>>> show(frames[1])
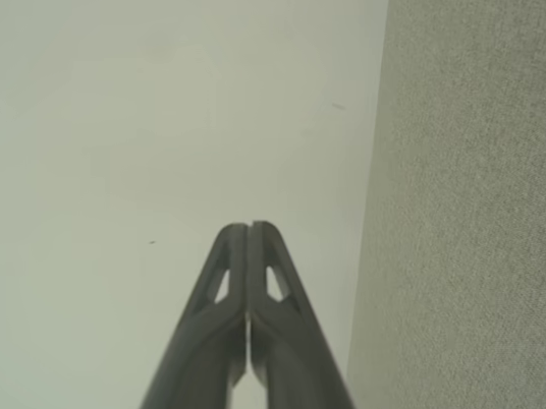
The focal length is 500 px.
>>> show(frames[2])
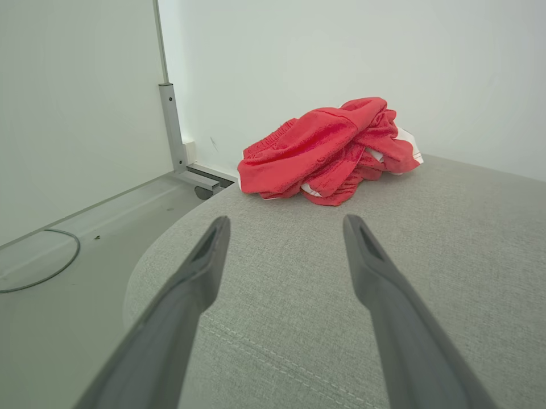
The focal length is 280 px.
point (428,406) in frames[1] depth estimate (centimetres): 31.6
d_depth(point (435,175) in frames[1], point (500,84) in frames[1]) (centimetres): 7.4
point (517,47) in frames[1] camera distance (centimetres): 21.4
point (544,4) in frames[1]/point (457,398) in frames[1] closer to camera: point (544,4) in frames[1]
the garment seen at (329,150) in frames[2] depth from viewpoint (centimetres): 32.0
